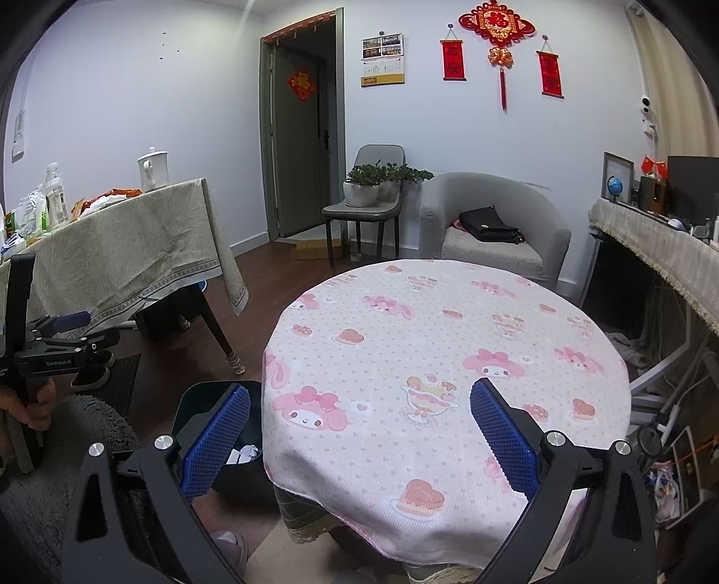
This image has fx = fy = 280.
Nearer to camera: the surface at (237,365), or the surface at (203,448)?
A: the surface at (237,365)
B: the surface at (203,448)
B
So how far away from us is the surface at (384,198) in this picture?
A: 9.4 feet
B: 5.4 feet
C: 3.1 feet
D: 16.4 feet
B
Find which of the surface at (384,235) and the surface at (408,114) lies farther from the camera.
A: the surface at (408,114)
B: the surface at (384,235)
B
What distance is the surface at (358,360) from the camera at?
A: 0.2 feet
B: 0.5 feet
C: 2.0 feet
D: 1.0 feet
D
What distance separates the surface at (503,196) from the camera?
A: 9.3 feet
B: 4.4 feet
B
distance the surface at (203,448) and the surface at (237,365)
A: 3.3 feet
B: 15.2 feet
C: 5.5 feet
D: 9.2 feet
A
